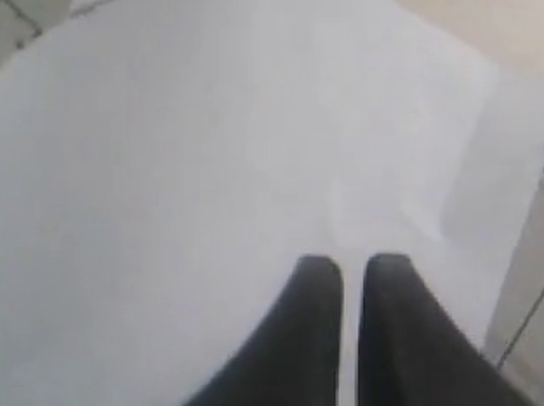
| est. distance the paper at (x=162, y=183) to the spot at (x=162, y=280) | 19 mm |
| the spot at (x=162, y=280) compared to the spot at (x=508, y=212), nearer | The spot at (x=162, y=280) |
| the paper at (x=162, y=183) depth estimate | 167 mm |
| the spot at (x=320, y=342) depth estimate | 91 mm |
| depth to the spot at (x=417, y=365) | 84 mm |
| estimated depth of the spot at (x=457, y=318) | 173 mm |
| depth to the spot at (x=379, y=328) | 94 mm |
